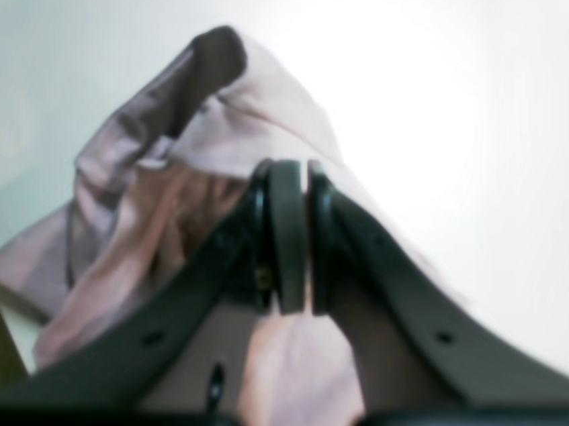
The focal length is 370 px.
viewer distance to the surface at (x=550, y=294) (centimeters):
24.9
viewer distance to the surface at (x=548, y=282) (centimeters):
25.0
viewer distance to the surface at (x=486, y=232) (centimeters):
24.9
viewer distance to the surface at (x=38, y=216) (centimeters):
22.2
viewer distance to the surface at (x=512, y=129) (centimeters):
26.0
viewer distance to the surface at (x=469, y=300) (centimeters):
24.3
